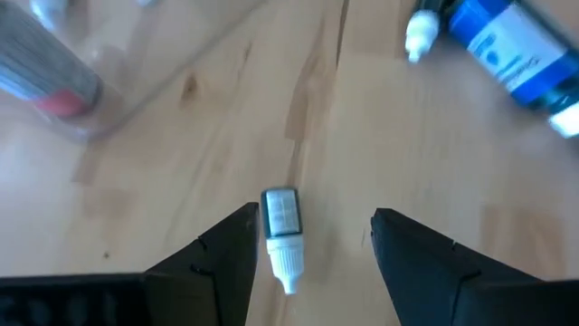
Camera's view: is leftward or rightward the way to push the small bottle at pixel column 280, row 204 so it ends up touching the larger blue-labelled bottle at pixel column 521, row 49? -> Rightward.
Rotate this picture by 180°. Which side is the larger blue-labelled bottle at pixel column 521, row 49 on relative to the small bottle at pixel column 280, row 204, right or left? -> Left.
